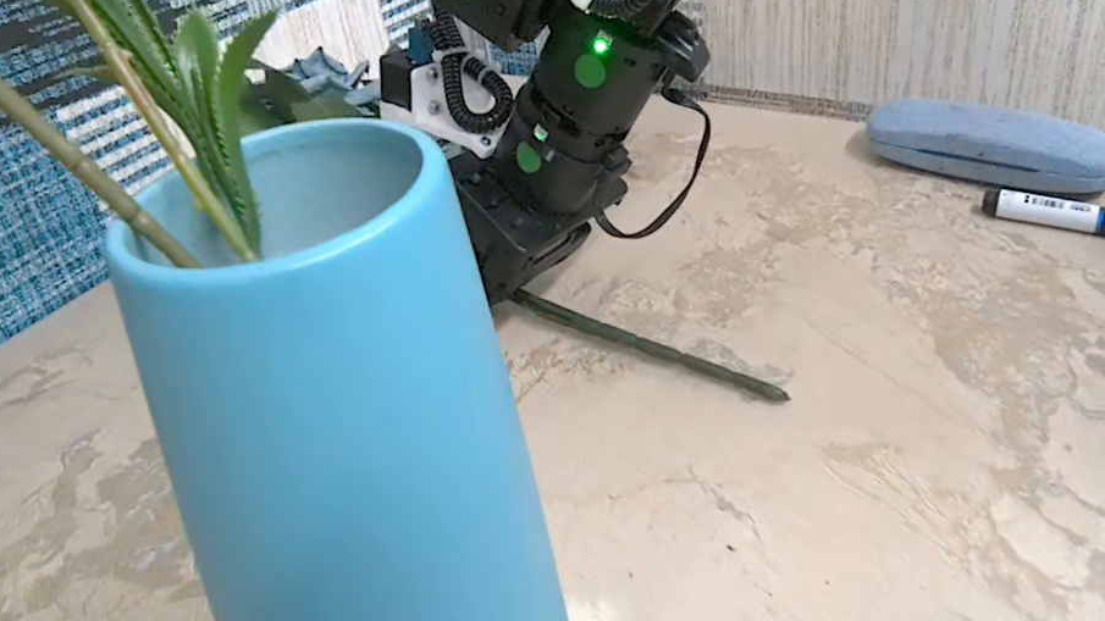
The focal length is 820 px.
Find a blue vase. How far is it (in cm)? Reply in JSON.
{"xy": [319, 364], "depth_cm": 15.5}
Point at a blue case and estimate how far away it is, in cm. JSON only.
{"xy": [995, 145], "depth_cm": 55.3}
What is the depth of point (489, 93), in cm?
46.0
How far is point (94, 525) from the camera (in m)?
0.402
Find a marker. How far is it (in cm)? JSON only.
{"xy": [1051, 211], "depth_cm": 51.5}
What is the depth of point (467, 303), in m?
0.180
